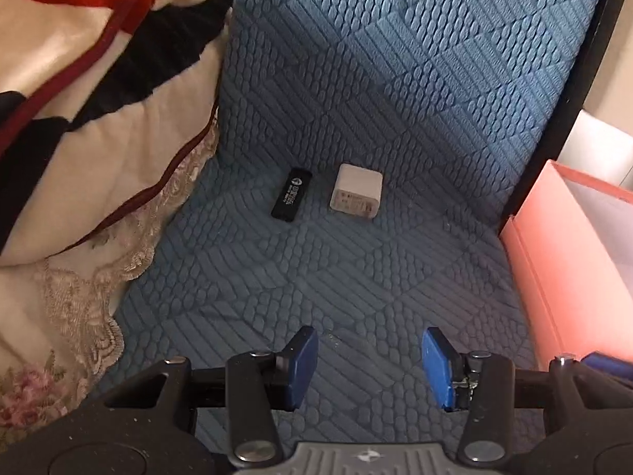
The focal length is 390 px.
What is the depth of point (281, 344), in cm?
28.0
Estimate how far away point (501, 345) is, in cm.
33.5
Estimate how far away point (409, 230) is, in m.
0.422
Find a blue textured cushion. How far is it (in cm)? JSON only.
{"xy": [416, 52], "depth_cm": 34.9}
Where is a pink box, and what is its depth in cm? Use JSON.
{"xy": [614, 274], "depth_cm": 26.3}
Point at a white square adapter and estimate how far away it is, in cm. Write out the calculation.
Pixel: (358, 187)
Opposite edges: (335, 185), (380, 197)
Size in the image = sqrt((380 - 335)^2 + (197 - 185)^2) = 47 px
Physical size ≈ 4.9 cm
Depth = focal length * physical size / size in the image = 390 * 4.9 / 47 = 40.7 cm
